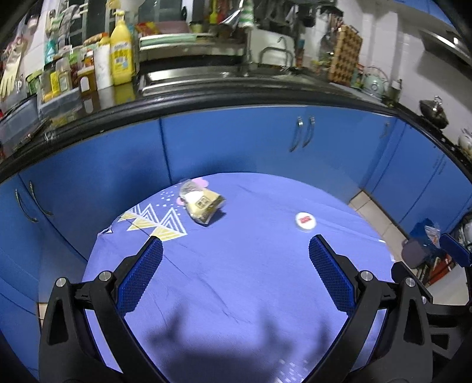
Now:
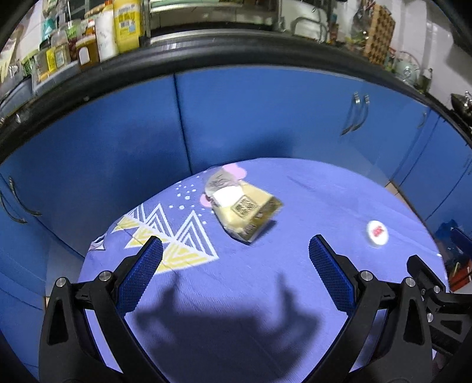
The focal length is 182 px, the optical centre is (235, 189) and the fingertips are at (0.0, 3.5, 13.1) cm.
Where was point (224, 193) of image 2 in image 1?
[191, 194]
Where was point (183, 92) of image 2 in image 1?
[166, 128]
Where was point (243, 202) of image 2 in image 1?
[202, 200]
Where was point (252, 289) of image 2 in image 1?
[208, 253]
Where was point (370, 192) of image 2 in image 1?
[305, 194]
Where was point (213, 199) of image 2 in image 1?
[184, 199]
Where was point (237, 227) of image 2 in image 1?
[198, 215]
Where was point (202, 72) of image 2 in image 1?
[181, 115]
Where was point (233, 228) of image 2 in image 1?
[196, 216]
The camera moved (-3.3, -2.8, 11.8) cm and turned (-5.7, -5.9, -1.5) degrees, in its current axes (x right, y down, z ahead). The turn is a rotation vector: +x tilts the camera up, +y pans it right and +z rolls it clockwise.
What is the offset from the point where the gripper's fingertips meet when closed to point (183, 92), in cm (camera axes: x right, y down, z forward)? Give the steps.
Match in image 1: (166, 128)
Lens distortion: too large to triangulate
Estimated depth ≈ 19.4 cm
Right of the camera ≈ -6.4 cm
Down from the camera ≈ -12.0 cm
Offset = (right, down, depth) - fingertips = (-6.4, -12.0, 19.4) - (0.0, 3.5, 13.1) = (-6.4, -15.5, 6.3) cm
Between the fingers? no
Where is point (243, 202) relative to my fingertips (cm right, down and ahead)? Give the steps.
Match in image 1: (202, 200)
Lens distortion: small
Corrected for the turn = (202, 200) rotated by (5.7, 5.9, 1.5) degrees = (221, 181)
Disparity in x = 221 - 243 = -22 px
Pixels from centre = 221 - 235 = -14 px
Depth = (focal length × move right - pixels from centre × move ahead) / disparity = (182 × (-3.3) - (-14) × 11.8) / (-22) = (-600.6 - (-165.2)) / (-22) = -435.4 / (-22) = 19.8 cm
Right of the camera = (x - centre x) × depth / focal length = (243 - 235) × 19.8 / 182 = 0.9 cm
Down from the camera = (y - centre y) × depth / focal length = (202 - 189) × 19.8 / 182 = 1.4 cm
Offset = (right, down, depth) - fingertips = (0.9, 1.4, 19.8) - (0.0, 3.5, 13.1) = (0.9, -2.1, 6.7) cm
Between the fingers? no
